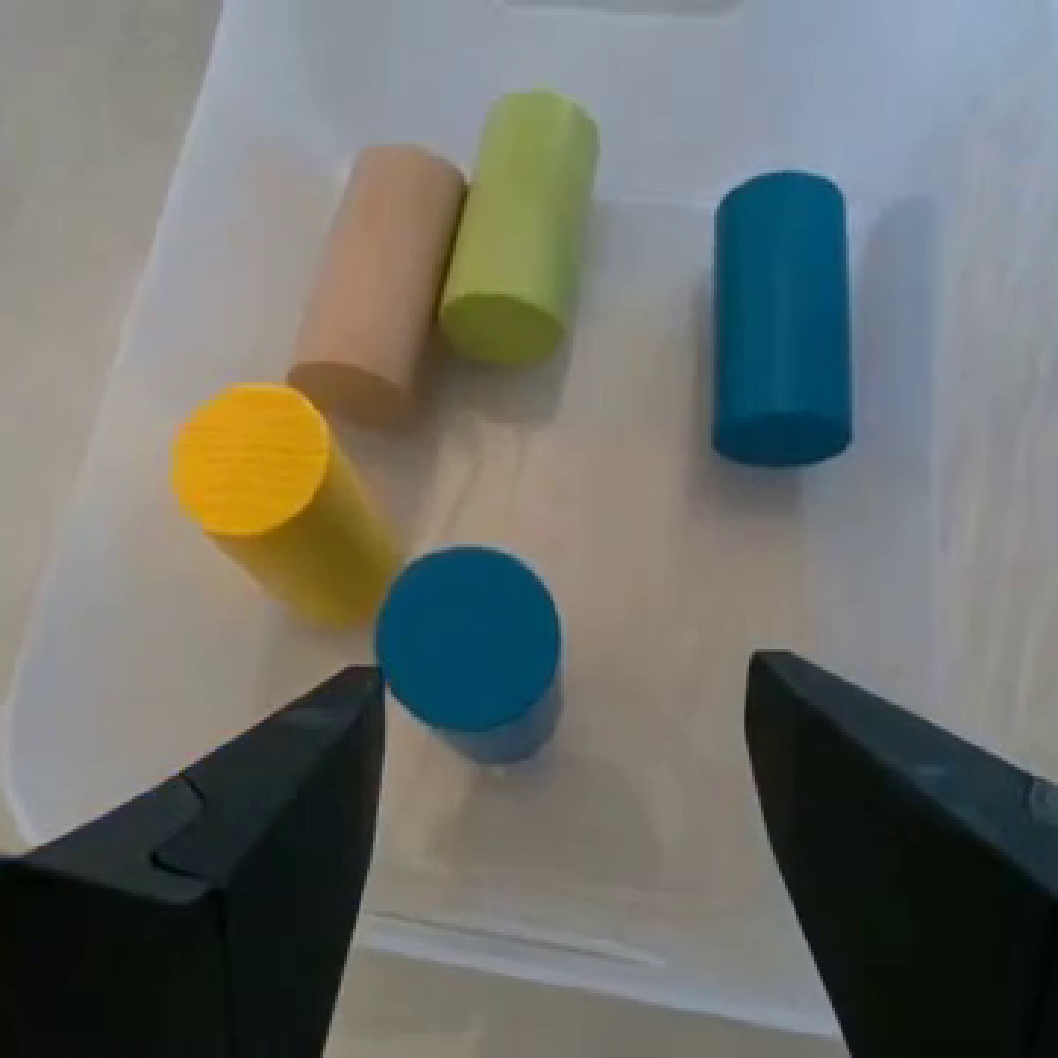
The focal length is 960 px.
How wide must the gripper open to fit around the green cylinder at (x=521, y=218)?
Around 2.7 centimeters.
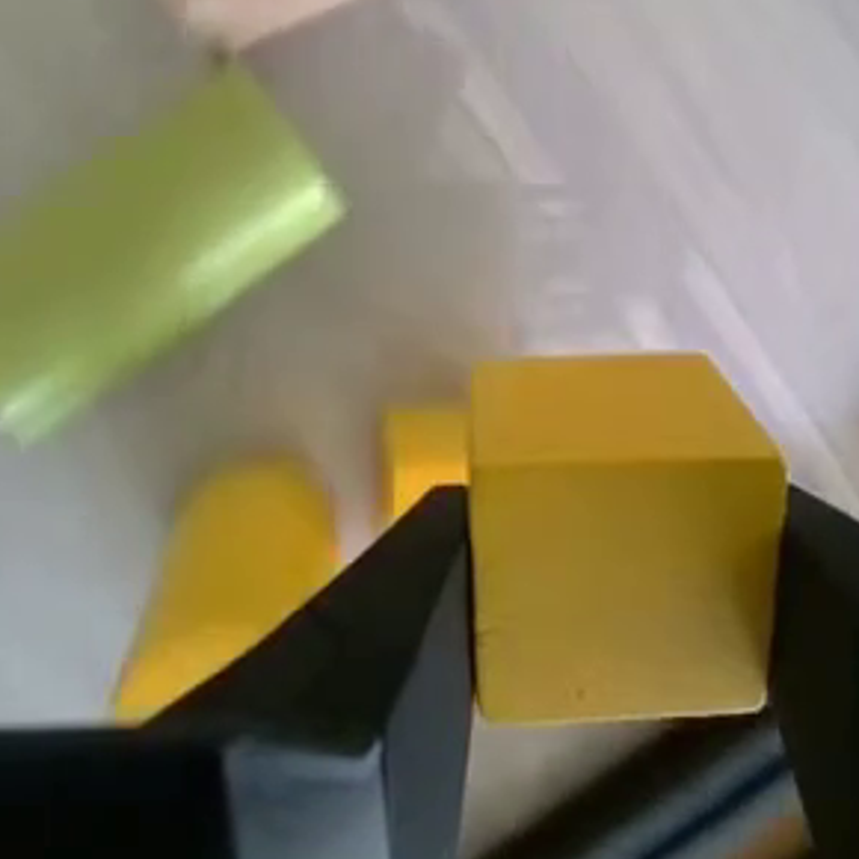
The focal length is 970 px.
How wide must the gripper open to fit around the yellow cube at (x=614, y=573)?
Around 2.9 centimeters.
